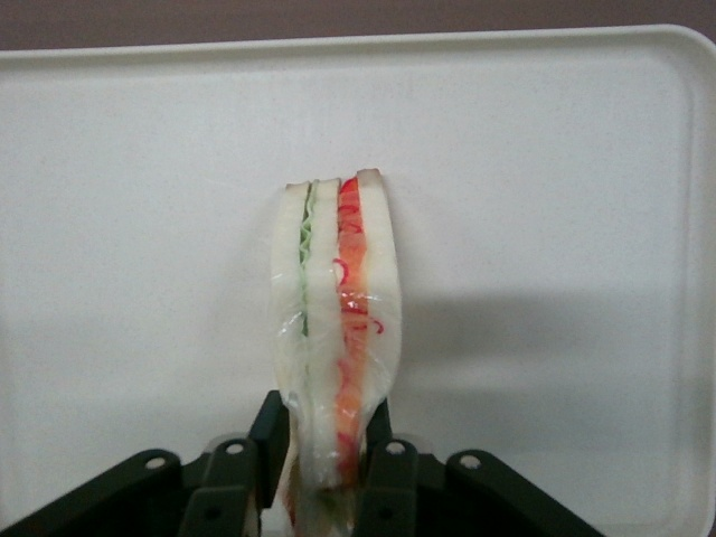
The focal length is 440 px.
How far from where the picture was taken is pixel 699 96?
8.08 inches

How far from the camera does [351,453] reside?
134mm

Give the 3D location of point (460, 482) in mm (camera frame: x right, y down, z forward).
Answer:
(24, 50, 103)

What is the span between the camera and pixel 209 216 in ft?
0.710

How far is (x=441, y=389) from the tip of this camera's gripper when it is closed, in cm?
7.9

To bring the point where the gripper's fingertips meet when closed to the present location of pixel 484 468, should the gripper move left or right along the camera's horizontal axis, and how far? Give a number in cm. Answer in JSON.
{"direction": "right", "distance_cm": 4.3}

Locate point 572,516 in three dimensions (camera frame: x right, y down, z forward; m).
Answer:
(0.044, 0.051, 0.091)

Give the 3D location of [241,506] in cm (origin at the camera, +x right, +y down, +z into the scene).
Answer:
(-2.4, 4.7, 8.8)

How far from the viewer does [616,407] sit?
220 millimetres

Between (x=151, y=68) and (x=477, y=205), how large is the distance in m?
0.172

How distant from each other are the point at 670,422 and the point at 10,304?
34.5 cm

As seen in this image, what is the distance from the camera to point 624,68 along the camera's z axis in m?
0.205

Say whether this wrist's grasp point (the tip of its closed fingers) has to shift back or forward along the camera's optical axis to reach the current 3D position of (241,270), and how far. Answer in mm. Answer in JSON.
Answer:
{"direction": "forward", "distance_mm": 55}

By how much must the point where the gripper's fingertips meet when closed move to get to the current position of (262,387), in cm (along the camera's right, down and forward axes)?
(-3.9, 0.6, 6.1)

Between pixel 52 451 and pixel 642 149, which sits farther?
pixel 52 451

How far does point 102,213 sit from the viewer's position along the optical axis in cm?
21.7

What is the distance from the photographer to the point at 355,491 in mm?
134

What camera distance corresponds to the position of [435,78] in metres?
0.207

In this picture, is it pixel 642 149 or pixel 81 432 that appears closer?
pixel 642 149

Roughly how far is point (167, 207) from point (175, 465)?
144 mm

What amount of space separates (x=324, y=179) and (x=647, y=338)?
0.180 metres

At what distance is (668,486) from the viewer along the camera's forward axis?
0.224m

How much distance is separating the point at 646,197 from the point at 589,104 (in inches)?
2.09
